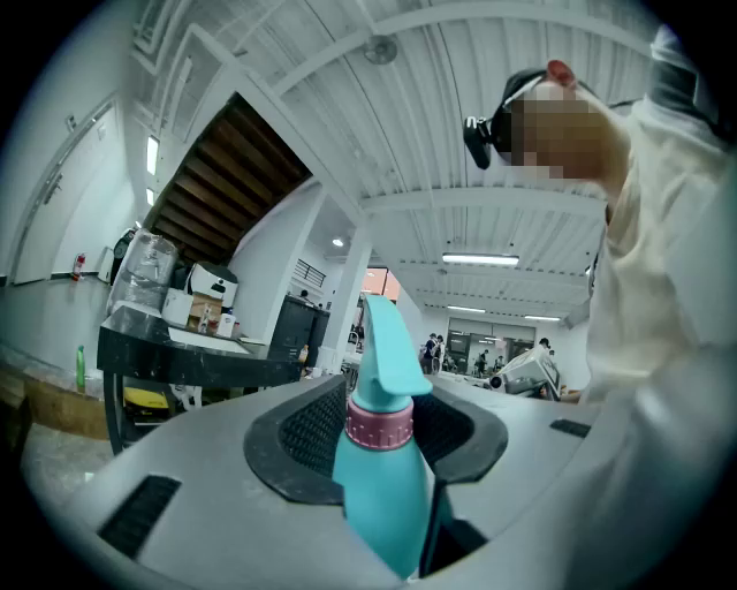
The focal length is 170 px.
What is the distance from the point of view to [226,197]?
1676mm

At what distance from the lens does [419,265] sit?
3.80 meters

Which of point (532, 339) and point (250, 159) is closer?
point (250, 159)

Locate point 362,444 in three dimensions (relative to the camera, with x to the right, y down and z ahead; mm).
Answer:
(-5, 69, 64)

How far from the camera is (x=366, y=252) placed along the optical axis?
2.51 metres

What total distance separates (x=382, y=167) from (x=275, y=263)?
5.300 ft

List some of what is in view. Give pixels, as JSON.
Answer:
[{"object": "teal plastic spray bottle", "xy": [381, 484]}]

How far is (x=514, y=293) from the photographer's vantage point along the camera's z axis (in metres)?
3.82

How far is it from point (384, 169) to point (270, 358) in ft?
7.00

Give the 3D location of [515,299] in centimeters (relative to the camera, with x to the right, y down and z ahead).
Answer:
(396.4, 17.1, 409.3)

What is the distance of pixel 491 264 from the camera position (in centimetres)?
312.5

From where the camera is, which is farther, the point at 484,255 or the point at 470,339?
the point at 470,339

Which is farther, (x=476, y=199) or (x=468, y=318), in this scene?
(x=468, y=318)

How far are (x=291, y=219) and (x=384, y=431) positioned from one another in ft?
7.60

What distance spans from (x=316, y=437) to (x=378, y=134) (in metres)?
2.08

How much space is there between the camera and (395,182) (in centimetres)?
192.8

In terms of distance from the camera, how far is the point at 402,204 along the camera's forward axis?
2.02m

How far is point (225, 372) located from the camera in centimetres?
59.4
